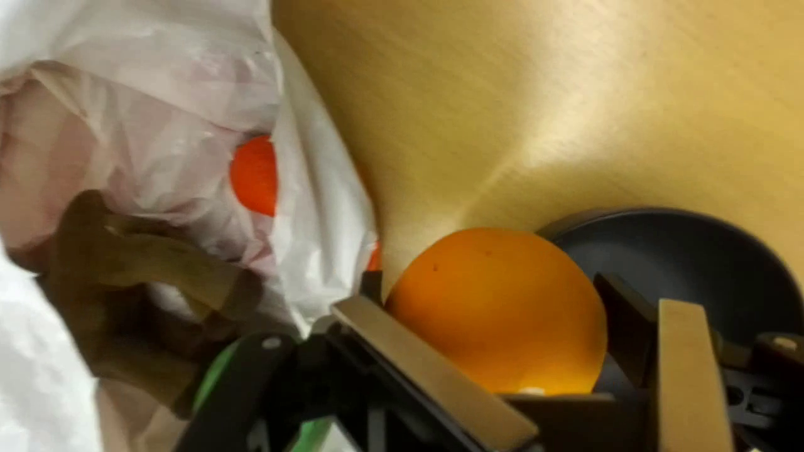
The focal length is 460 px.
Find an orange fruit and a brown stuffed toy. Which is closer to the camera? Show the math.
Orange fruit: pixel (495, 297), depth ≈ 12.4 cm
Brown stuffed toy: pixel (115, 252), depth ≈ 25.8 cm
Depths: 12.4 < 25.8
Closer to the camera: orange fruit
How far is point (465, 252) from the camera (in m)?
0.14
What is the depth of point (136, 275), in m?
0.26
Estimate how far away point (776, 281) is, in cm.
22.4
